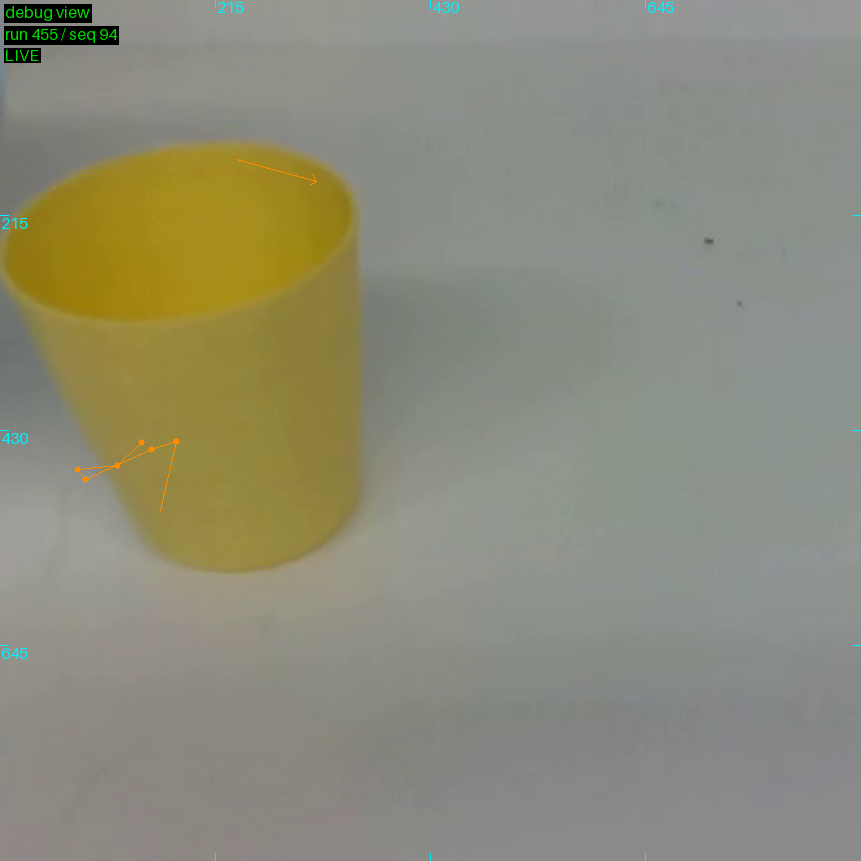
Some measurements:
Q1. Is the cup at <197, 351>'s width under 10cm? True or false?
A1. true

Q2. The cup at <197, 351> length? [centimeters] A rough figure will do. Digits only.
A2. 10

